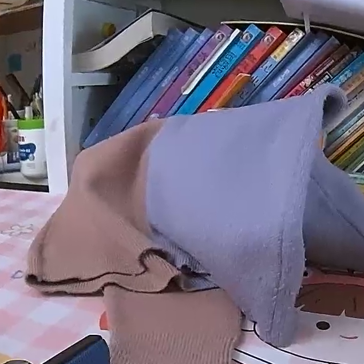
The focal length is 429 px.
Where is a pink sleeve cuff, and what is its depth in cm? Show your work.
Location: (174, 343)
Edge pixels: (109, 333), (240, 337)
Apparent span = √((240 − 109)² + (337 − 333)²) = 131 px
Real span ≈ 8.2 cm
Distance = focal length × real span ÷ apparent span = 429 × 8.2 ÷ 131 = 26.9 cm
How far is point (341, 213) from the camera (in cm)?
33.1
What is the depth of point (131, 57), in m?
0.560
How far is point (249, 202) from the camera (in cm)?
25.2
